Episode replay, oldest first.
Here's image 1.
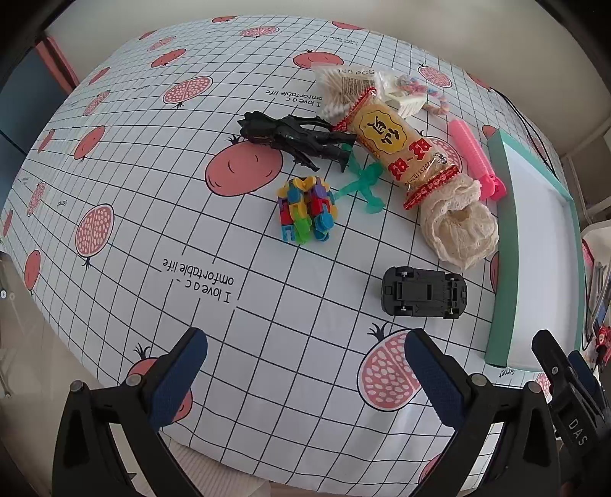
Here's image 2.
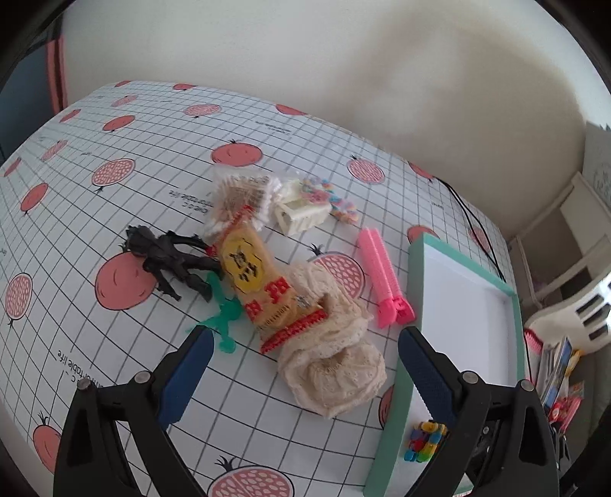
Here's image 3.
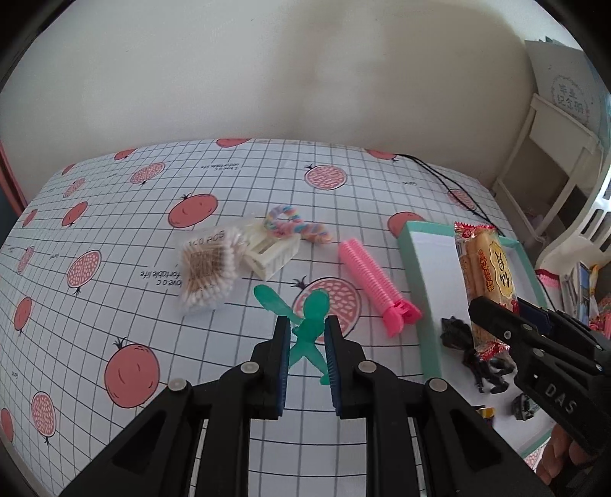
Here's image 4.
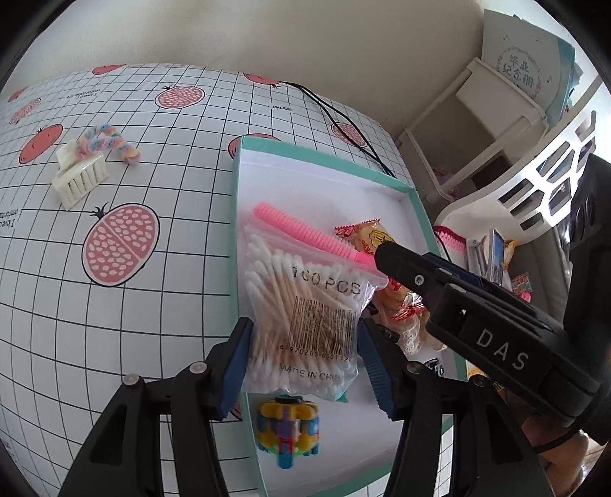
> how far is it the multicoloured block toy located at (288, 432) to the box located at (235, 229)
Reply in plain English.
12.6 centimeters
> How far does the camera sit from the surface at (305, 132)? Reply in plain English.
It's 27.9 centimeters away.
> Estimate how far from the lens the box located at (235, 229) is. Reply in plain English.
Depth: 14.9 centimeters.
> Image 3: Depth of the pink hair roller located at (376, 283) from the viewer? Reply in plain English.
It's roughly 20.8 centimeters from the lens.
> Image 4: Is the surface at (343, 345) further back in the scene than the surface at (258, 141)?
No
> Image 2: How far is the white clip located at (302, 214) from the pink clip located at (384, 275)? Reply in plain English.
My estimate is 9.9 centimeters.
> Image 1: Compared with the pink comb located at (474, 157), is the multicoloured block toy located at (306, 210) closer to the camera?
Yes
